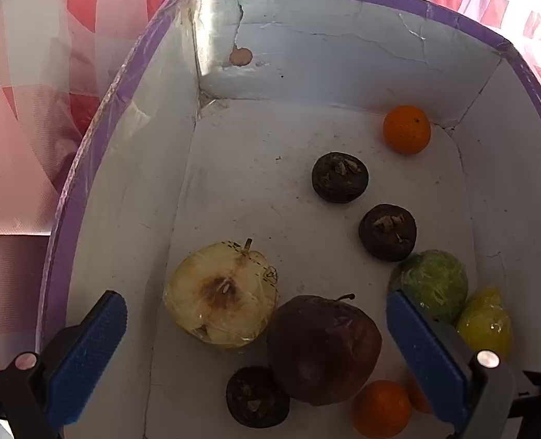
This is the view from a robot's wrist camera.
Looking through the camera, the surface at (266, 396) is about 6 in away.
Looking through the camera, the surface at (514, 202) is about 7 in away.
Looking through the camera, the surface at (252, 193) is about 9 in away.
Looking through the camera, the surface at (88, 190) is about 5 in away.
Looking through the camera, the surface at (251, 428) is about 7 in away.
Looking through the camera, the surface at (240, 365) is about 7 in away.
